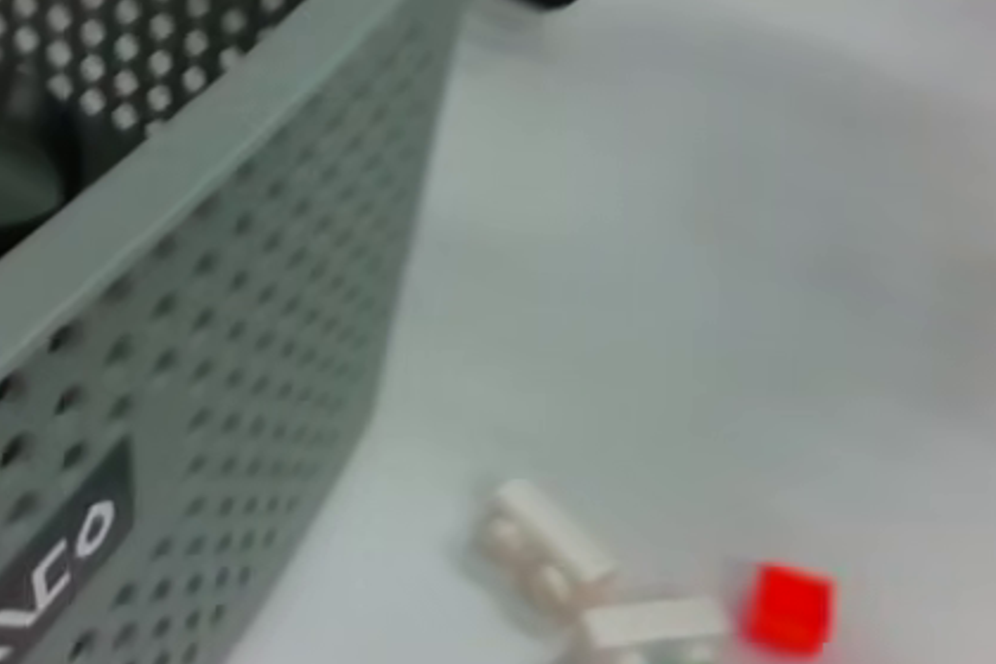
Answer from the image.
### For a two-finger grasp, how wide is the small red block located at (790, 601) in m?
0.017 m

